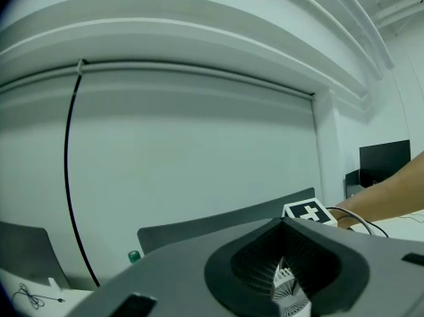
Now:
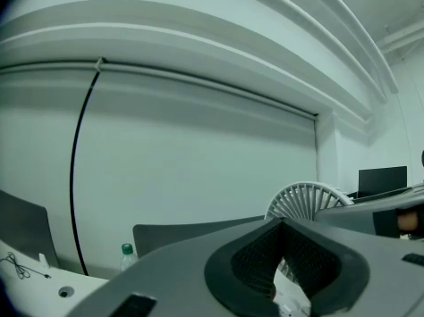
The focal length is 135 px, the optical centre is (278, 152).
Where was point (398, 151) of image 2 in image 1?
[396, 127]
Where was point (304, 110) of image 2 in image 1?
[300, 90]
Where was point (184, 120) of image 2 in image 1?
[177, 111]
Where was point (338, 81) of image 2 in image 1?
[333, 58]
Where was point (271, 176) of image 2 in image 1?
[273, 160]
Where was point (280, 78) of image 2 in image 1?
[274, 57]
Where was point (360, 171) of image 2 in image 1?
[361, 149]
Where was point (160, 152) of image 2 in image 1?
[156, 147]
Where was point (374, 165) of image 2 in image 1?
[374, 142]
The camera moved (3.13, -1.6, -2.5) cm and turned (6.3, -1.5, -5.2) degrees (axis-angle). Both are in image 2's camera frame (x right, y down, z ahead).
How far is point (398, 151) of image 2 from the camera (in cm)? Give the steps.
Same point in image 1: (396, 127)
Lens distortion: too large to triangulate
Depth ≈ 141.6 cm
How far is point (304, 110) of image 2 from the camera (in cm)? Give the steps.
Same point in image 1: (300, 90)
Lens distortion: small
With the camera's turn undone = (300, 90) rotated by (-6.3, 1.5, 5.2) degrees = (307, 109)
Parallax in x = 307 - 304 = 3 px, too small to triangulate
Depth ≈ 123.4 cm
